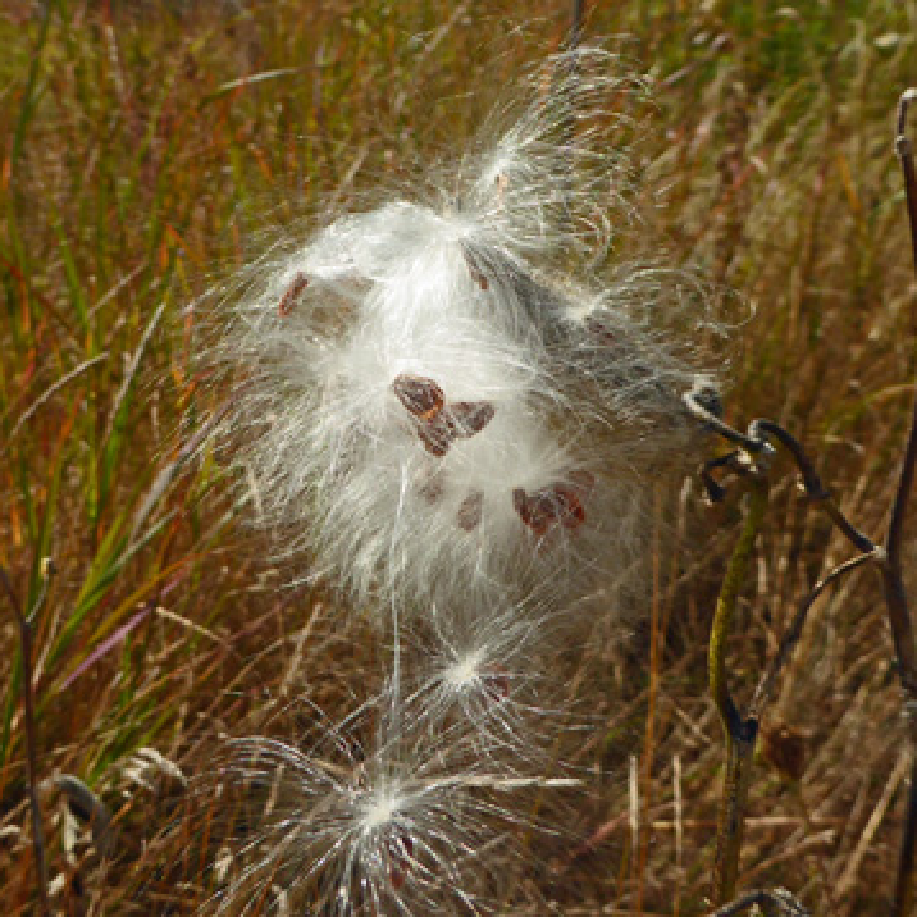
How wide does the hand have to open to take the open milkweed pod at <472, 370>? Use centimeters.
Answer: Roughly 7.4 cm
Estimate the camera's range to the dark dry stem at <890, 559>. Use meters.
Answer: Roughly 0.308 m
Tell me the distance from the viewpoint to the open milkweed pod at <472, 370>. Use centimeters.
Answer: Roughly 28.8 cm
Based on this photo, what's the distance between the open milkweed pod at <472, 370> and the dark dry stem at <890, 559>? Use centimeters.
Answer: Roughly 7.4 cm
